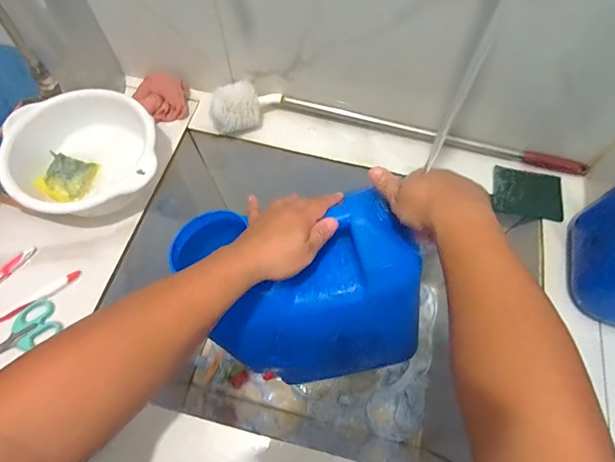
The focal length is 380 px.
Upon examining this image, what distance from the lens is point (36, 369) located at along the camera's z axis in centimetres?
25.8

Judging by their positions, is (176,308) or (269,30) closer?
(176,308)

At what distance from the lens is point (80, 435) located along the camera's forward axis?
0.260 m

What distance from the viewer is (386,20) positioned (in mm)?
468

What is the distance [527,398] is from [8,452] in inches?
12.51

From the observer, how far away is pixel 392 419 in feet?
2.664

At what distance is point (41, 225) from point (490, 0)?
2.197 ft

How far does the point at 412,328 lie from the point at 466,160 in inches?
11.17

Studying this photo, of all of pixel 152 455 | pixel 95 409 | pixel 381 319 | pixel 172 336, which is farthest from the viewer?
pixel 381 319

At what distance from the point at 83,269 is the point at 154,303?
10.90 inches

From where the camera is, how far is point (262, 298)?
1.581 ft

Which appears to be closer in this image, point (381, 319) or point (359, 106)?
point (381, 319)

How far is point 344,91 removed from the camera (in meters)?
0.584

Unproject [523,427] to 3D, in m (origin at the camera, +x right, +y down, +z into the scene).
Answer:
(0.127, 0.116, 0.221)

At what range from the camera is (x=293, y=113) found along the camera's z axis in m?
0.642

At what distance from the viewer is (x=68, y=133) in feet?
1.931

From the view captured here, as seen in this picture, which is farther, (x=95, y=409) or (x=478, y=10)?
(x=478, y=10)

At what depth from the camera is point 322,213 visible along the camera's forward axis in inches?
18.19

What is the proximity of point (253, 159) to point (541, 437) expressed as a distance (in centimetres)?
55.3

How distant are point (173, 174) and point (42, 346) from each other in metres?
0.394

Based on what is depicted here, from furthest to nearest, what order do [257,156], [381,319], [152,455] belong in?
[257,156] → [381,319] → [152,455]

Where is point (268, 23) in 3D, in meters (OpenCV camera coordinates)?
(-0.055, -0.292, 0.530)

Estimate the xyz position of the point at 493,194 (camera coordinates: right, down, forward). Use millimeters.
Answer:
(289, -56, 584)
